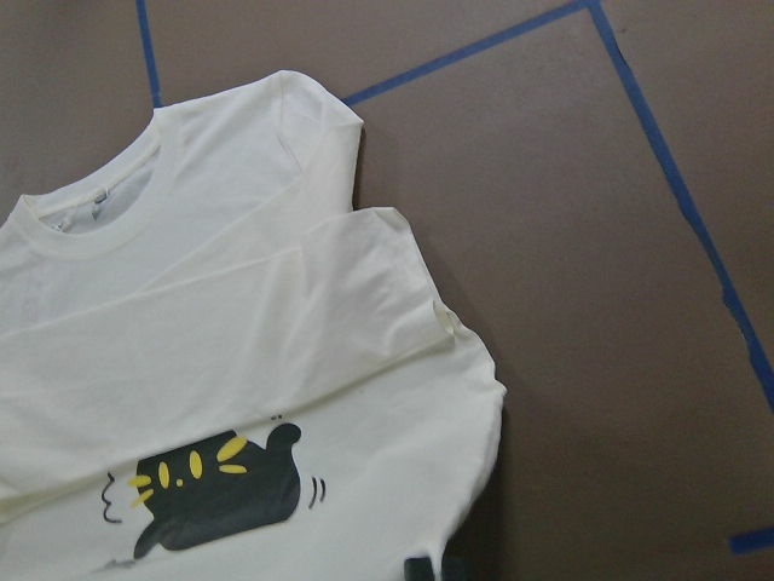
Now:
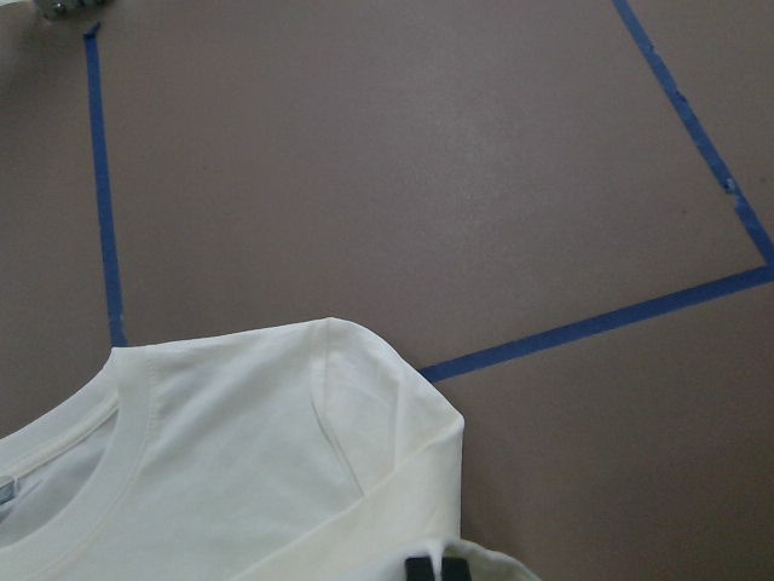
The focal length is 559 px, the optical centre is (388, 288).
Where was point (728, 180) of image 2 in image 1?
out of view
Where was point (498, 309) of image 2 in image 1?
[394, 53]
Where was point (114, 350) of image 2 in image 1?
[155, 110]
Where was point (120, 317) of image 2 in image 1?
[158, 94]
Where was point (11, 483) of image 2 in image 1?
[104, 192]
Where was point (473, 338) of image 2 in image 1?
[376, 74]
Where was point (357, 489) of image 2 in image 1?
[299, 170]
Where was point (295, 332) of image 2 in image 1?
[263, 85]
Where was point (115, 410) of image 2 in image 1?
[159, 146]
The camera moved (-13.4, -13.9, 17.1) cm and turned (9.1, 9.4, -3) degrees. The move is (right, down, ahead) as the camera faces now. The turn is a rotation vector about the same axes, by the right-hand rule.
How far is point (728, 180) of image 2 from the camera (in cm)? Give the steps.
Same point in image 1: out of view, so can't triangulate
Depth by eye: about 35.1 cm
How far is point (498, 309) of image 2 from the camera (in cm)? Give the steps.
Same point in image 1: (394, 53)
Lens distortion: small
Without the rotation = (394, 53) rotated by (-9.1, -9.4, 3) degrees = (313, 148)
Shift in x = 313 - 498 = -185 px
Pixels from centre = 313 - 388 = -75 px
Depth = (focal length * move right - pixels from centre * move ahead) / shift = (559 * (-13.4) - (-75) * 17.1) / (-185) = (-7490.6 - (-1282.5)) / (-185) = -6208.1 / (-185) = 33.6 cm
